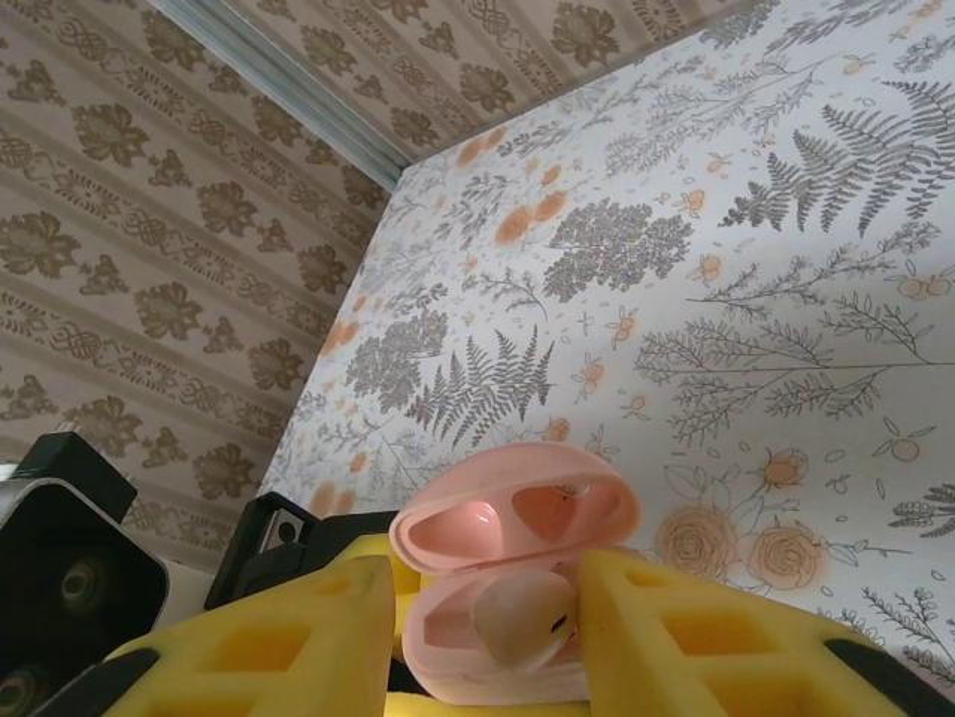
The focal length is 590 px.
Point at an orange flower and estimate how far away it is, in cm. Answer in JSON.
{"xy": [694, 541], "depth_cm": 27.8}
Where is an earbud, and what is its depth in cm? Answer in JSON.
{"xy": [525, 613], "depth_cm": 8.8}
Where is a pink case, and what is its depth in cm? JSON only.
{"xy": [518, 507], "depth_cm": 10.6}
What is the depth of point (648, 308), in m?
0.365
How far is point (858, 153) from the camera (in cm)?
31.1
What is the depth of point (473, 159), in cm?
64.2
